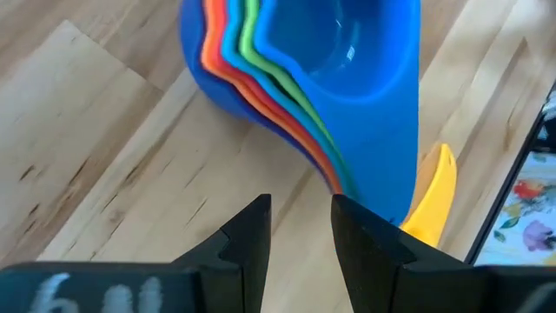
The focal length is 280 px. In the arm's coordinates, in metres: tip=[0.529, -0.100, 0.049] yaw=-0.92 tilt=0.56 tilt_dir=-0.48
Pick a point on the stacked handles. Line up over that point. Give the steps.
Stacked handles: at (334, 177)
Spot straight below the gripper: (249, 182)
Offset right in the image ≈ 0.007 m
Offset up in the image ≈ 0.012 m
Image right, in the arm's axes = (cos(yaw), sin(yaw)) = (cos(-0.92), sin(-0.92)) = (0.606, -0.796)
Image up, in the arm's axes = (-sin(yaw), cos(yaw)) = (0.796, 0.606)
Move = offset right × image right + offset up × image up = 0.007 × (0.606, -0.796) + 0.012 × (0.796, 0.606) = (0.014, 0.002) m
New position = tip + move = (0.529, -0.100) + (0.014, 0.002) = (0.543, -0.098) m
Distance to move = √(0.014² + 0.002²) = 0.014 m
Lined up before moving (within 0.02 m)? 0.014 < 0.02, so yes
